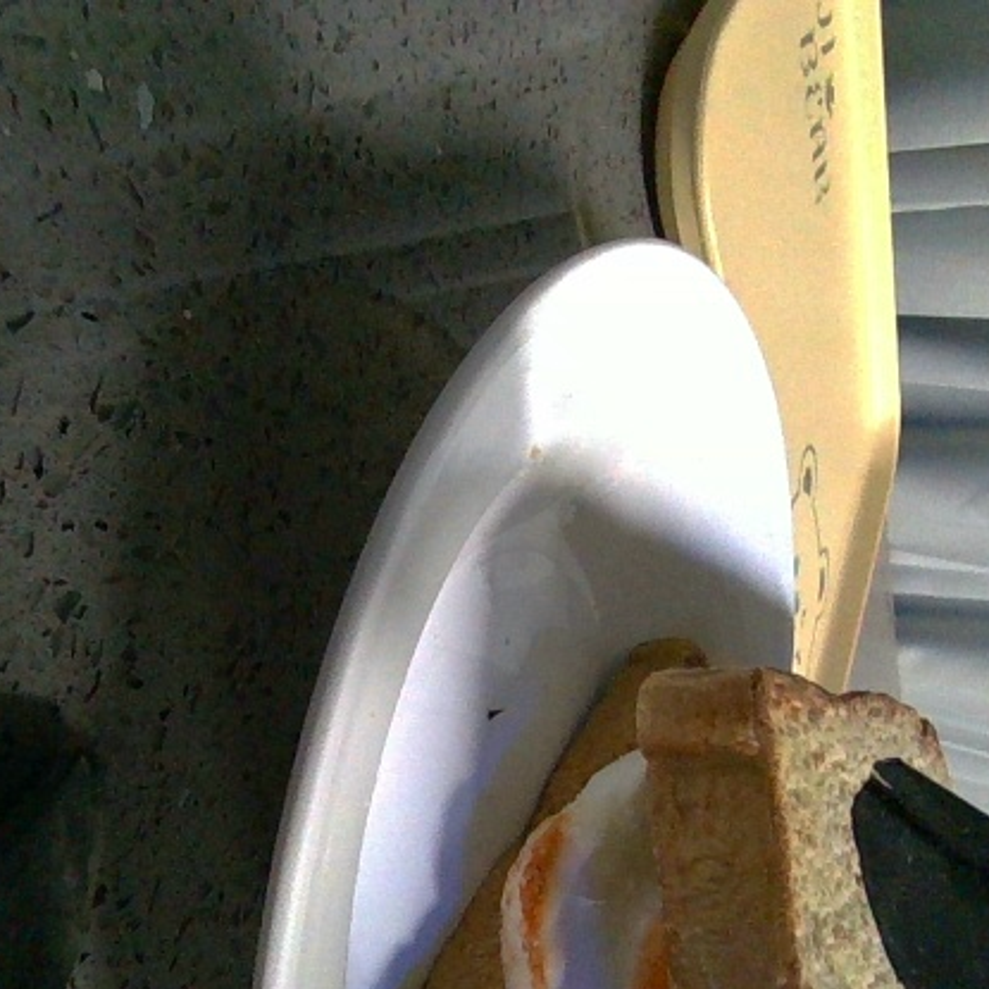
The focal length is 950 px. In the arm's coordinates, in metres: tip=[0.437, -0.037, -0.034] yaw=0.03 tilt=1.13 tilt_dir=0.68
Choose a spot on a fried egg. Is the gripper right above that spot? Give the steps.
Fried egg: pixel (577, 954)
Where the gripper would land: (231, 761)
Offset right in the image ≈ 0.055 m
Offset up in the image ≈ -0.034 m
Image right, in the arm's axes = (cos(yaw), sin(yaw)) = (cos(0.03), sin(0.03)) = (1.000, 0.030)
Image up, in the arm's axes = (-sin(yaw), cos(yaw)) = (-0.030, 1.000)
Move = offset right · image right + offset up · image up = 0.055 · (1.000, 0.030) + (-0.034) · (-0.030, 1.000) = (0.056, -0.032) m
Goal = tip + move = (0.437, -0.037) + (0.056, -0.032) = (0.493, -0.069) m
Distance to move = √(0.056² + (-0.032)²) = 0.064 m
Lined up (within 0.02 m)? 0.064 ≥ 0.02, so no
